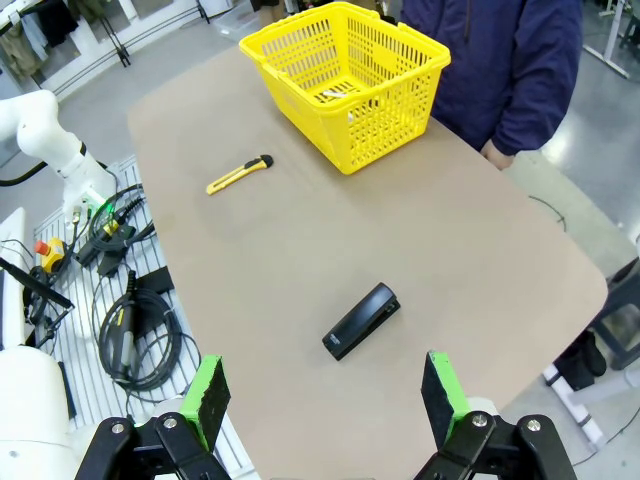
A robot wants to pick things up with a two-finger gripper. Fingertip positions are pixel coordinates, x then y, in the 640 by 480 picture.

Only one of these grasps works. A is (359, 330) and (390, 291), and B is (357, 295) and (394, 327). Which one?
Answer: B

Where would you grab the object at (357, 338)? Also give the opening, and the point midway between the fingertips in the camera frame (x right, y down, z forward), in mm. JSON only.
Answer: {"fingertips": [[361, 290], [369, 349]], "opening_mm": 86, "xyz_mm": [61, 96, 482]}

